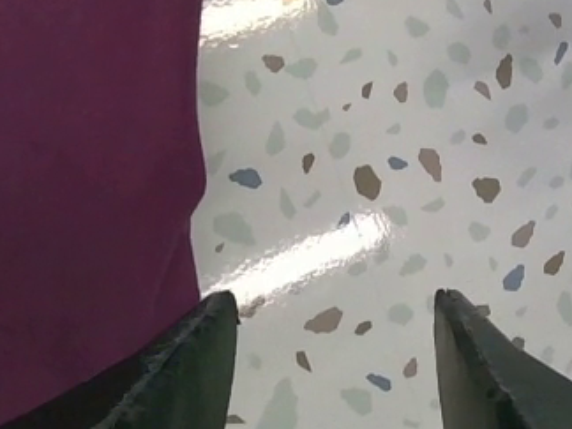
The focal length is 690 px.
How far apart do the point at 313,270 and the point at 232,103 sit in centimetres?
9.1

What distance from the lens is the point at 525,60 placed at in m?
0.390

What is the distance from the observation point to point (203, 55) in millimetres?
321

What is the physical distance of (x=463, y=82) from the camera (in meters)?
0.375

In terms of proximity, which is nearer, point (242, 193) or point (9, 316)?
point (9, 316)

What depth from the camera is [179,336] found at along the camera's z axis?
0.119m

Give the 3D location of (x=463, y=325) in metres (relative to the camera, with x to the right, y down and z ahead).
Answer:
(0.031, 0.019, 0.117)

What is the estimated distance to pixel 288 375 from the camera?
344 mm

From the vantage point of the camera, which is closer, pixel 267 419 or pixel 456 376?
pixel 456 376

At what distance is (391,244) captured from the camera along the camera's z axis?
362mm

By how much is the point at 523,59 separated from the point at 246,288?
0.690ft

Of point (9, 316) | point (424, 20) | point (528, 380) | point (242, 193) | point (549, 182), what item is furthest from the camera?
point (549, 182)

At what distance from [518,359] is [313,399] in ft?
0.849

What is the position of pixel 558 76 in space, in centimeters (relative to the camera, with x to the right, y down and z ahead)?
(16.6, -8.4, 40.0)

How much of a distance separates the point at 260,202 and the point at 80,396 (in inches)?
9.48

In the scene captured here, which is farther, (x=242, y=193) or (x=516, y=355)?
(x=242, y=193)

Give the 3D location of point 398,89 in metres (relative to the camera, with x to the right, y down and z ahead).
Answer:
(0.060, -0.067, 0.360)

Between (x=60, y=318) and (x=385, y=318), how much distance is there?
17.0cm

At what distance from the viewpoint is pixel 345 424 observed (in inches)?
14.04

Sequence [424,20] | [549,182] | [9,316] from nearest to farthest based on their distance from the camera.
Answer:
[9,316], [424,20], [549,182]

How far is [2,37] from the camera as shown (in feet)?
0.828

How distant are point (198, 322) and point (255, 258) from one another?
0.209m

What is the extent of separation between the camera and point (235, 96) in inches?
12.91
